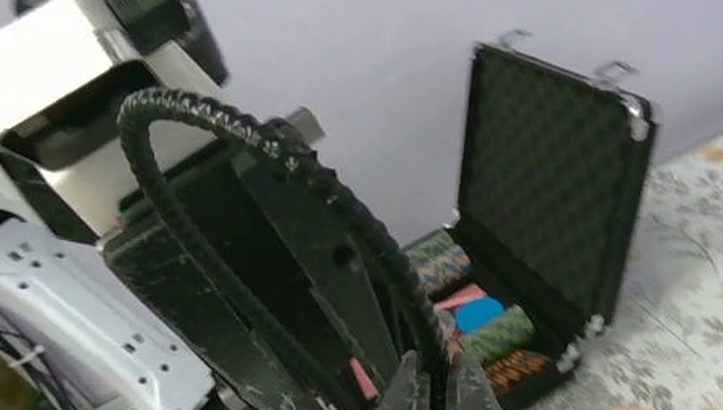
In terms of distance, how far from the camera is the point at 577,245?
601 mm

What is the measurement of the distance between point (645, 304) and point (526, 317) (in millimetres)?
118

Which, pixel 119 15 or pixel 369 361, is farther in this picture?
pixel 369 361

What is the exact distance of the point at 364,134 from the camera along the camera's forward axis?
2.653 feet

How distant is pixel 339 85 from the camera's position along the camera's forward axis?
779mm

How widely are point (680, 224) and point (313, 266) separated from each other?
23.55 inches

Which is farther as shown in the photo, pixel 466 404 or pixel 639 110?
pixel 639 110

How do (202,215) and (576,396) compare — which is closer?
(202,215)

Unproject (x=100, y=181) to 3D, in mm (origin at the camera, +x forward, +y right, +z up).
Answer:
(219, -77, 6)

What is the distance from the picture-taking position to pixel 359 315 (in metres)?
0.215

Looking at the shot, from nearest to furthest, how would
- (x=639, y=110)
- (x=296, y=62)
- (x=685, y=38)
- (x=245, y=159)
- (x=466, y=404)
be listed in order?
(x=466, y=404)
(x=245, y=159)
(x=639, y=110)
(x=296, y=62)
(x=685, y=38)

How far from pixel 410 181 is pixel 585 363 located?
331 mm

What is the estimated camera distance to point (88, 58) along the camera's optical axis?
7.15 inches

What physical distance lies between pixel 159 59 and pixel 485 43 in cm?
58.3

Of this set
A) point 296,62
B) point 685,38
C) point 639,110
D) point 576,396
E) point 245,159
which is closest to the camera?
point 245,159

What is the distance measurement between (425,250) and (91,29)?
62.9 cm

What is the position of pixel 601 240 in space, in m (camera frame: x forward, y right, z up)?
(0.554, 0.200, -0.029)

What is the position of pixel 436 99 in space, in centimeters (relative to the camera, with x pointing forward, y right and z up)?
(80.5, 8.8, 12.0)

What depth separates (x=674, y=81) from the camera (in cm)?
85.4

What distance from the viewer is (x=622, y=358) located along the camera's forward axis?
0.585 m

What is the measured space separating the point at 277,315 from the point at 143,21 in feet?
0.323

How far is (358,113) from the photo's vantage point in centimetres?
79.7

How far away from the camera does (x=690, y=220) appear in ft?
2.288
